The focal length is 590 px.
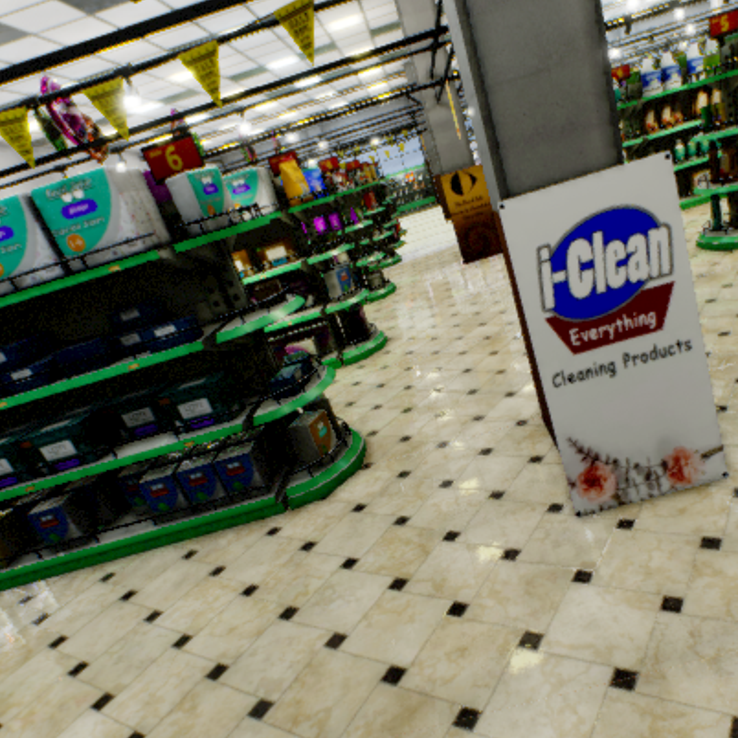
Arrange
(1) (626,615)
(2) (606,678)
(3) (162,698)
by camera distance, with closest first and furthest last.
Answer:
1. (2) (606,678)
2. (1) (626,615)
3. (3) (162,698)

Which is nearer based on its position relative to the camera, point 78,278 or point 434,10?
point 78,278

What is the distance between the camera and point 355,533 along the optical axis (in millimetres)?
3719

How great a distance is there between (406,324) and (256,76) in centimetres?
1032

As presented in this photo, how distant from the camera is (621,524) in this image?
286cm

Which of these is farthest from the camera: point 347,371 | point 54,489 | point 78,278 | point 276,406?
point 347,371

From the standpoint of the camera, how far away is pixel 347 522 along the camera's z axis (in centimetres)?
389

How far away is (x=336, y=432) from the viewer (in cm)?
492

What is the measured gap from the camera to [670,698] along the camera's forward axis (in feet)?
6.12

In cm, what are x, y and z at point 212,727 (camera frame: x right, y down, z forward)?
(-69, 161, 259)

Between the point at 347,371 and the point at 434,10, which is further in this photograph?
the point at 434,10

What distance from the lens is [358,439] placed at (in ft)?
15.9

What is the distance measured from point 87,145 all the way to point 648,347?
5391 millimetres

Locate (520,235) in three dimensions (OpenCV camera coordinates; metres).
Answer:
(0.76, -0.64, 2.89)

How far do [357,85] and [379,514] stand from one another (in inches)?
823

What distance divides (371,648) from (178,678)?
1050 millimetres

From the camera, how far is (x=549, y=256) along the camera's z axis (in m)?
2.88

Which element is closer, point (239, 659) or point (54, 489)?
point (239, 659)

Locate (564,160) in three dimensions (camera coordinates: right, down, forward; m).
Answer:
(1.06, -1.10, 3.17)

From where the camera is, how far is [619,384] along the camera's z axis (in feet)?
9.57

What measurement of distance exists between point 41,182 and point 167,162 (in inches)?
569

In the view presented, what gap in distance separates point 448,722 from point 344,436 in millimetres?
2727

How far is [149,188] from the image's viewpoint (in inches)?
179
